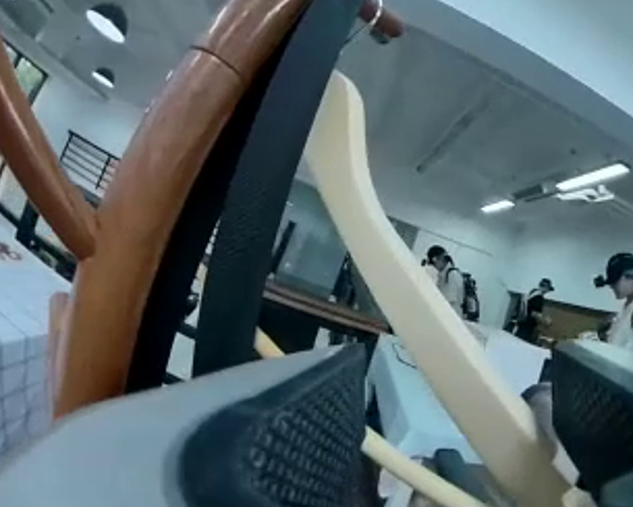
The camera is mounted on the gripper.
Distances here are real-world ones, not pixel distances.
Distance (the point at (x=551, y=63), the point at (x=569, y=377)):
4 ft
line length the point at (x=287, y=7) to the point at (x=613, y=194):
14 ft
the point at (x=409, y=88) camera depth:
11 ft
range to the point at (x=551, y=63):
3 ft
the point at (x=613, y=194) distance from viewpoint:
8 ft
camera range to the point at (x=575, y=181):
9 ft
